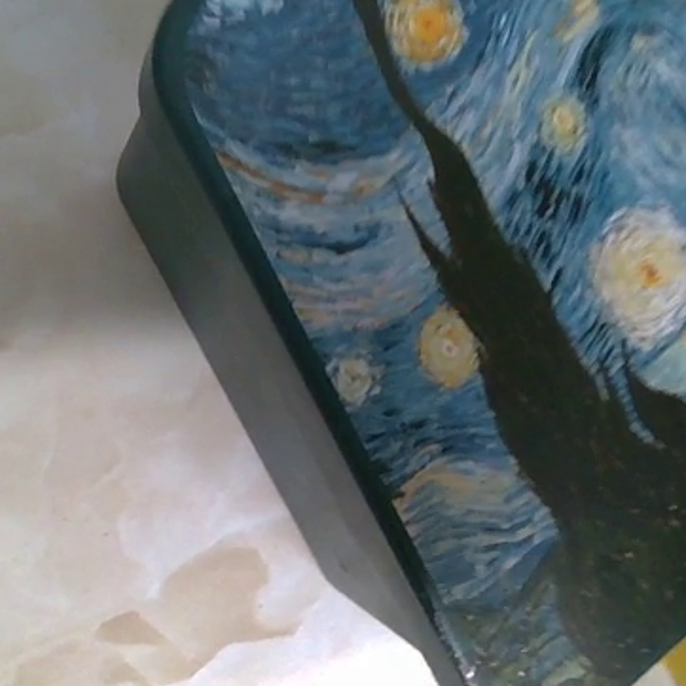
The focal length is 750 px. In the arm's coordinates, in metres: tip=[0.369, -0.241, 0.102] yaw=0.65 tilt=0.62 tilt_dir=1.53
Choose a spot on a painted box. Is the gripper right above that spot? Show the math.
Painted box: at (541, 220)
Where the gripper would land: (182, 521)
Gap right in the image ≈ 0.038 m
Gap up in the image ≈ 0.058 m
Image right, in the arm's axes = (cos(yaw), sin(yaw)) = (cos(0.65), sin(0.65)) = (0.796, 0.605)
Image up, in the arm's axes = (-sin(yaw), cos(yaw)) = (-0.605, 0.796)
Move = gap right * image right + gap up * image up = 0.038 * (0.796, 0.605) + 0.058 * (-0.605, 0.796) = (-0.005, 0.069) m
Target = tip + move = (0.369, -0.241) + (-0.005, 0.069) = (0.364, -0.172) m
Length of the move = sqrt((-0.005)^2 + 0.069^2) = 0.069 m
Lined up (within 0.02 m)? 0.069 >= 0.02, so no
